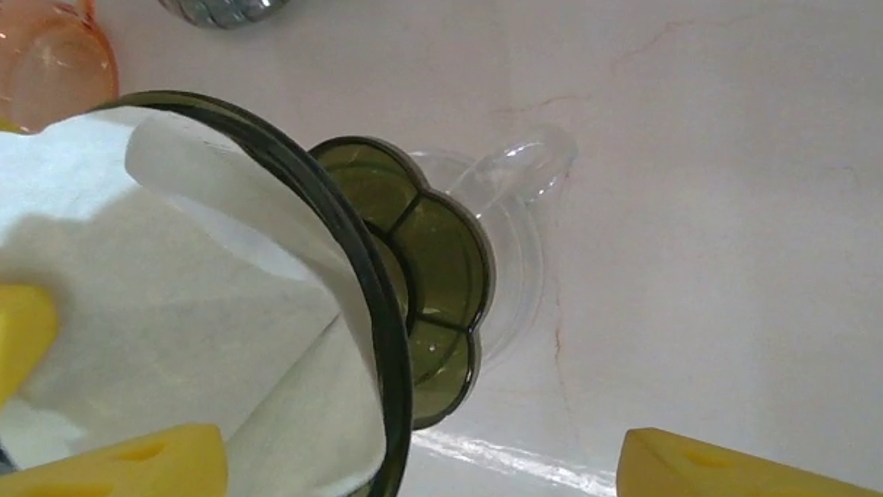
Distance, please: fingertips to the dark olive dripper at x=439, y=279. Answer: ~8.4 cm.
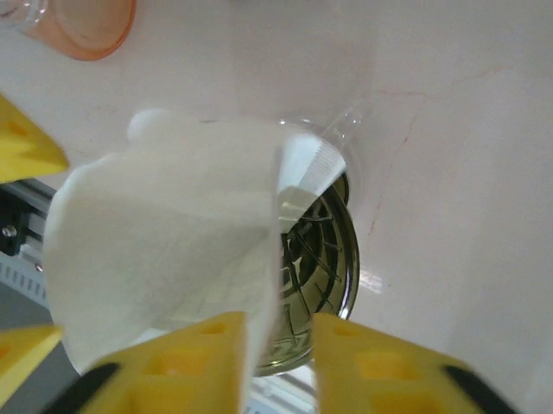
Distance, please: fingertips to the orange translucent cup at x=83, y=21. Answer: ~33.3 cm.
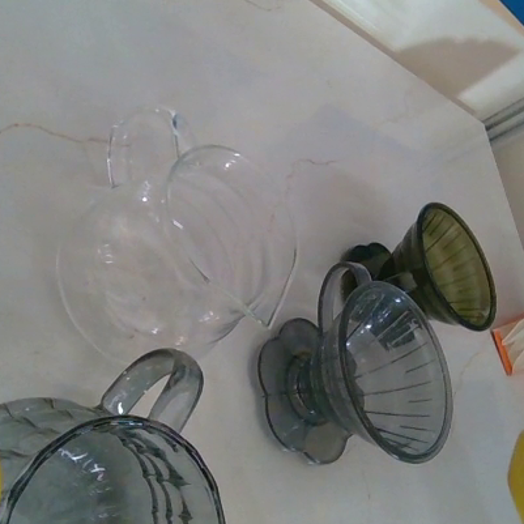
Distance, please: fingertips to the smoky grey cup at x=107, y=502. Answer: ~17.2 cm.
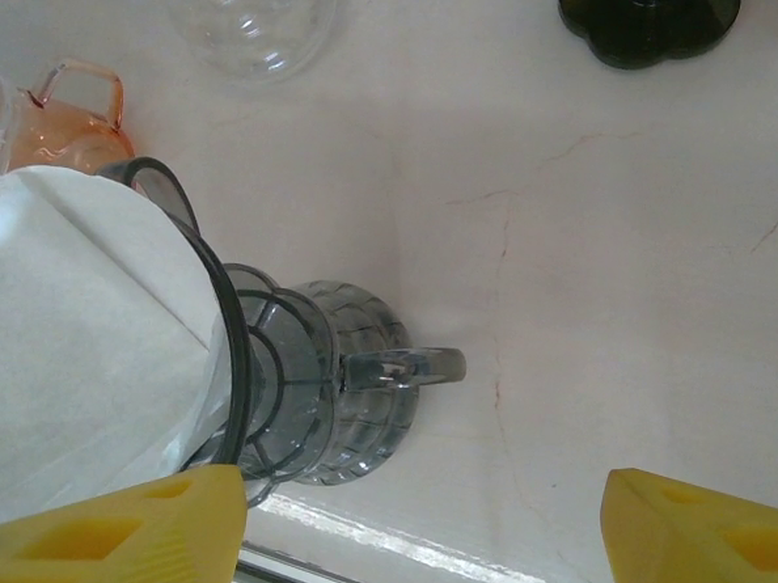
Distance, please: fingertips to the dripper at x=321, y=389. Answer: ~11.0 cm.
